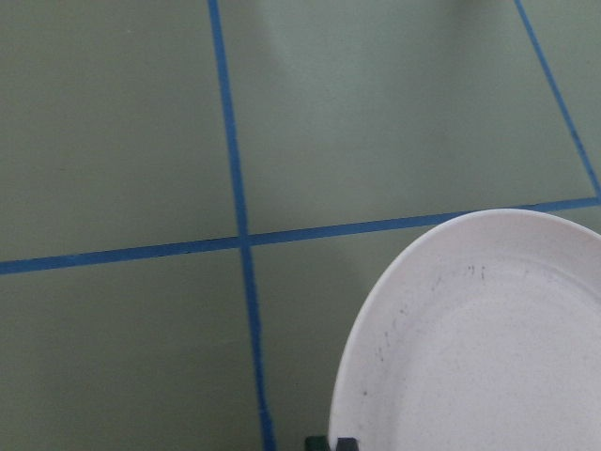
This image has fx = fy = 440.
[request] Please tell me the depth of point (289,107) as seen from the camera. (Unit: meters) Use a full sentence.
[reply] The z-distance from the camera to point (289,107) is 0.434 meters.
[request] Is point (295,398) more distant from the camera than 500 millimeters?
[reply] nope
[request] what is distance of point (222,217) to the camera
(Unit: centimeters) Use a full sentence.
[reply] Point (222,217) sits 38.2 centimeters from the camera.
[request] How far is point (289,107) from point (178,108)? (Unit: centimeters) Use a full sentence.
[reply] The actual distance between point (289,107) and point (178,108) is close to 10.6 centimeters.
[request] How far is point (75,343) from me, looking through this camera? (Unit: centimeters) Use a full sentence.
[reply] From the viewpoint of this photo, point (75,343) is 32.6 centimeters away.
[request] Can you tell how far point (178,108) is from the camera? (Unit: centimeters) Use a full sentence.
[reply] From the lens, point (178,108) is about 40.7 centimeters away.
